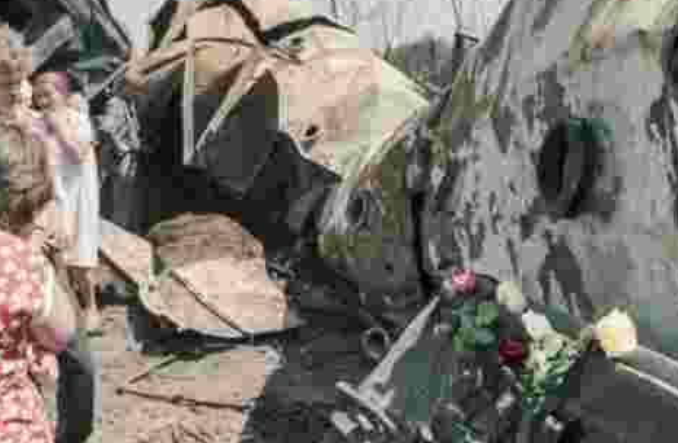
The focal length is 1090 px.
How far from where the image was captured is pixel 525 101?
3.64 metres

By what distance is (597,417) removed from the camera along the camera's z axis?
2.95m

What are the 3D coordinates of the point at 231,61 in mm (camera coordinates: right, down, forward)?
(-924, -1359, 9291)

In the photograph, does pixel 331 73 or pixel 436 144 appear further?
pixel 331 73

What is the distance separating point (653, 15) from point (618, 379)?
0.97 metres

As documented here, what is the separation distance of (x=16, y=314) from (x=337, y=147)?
550cm

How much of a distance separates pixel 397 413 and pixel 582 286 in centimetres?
84

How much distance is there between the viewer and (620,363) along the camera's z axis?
2940 millimetres

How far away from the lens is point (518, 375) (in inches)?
128

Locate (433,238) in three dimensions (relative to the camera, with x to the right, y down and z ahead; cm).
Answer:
(36, 7, 433)

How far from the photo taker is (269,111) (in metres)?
8.76

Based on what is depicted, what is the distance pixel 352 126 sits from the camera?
7.95 m

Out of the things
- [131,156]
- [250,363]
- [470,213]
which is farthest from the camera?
[131,156]

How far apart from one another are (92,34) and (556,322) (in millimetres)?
8203

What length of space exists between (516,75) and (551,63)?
0.87ft

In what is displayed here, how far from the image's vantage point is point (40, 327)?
2.49 metres

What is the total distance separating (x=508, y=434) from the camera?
3235 mm

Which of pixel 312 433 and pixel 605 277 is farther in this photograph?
pixel 312 433

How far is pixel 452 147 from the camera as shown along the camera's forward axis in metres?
4.18

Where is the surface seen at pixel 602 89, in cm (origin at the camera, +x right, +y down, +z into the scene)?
(73, -37, 317)

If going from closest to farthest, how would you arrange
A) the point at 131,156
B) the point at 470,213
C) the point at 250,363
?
the point at 470,213, the point at 250,363, the point at 131,156

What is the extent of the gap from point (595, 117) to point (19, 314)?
1.72 m

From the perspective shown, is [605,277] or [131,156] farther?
[131,156]
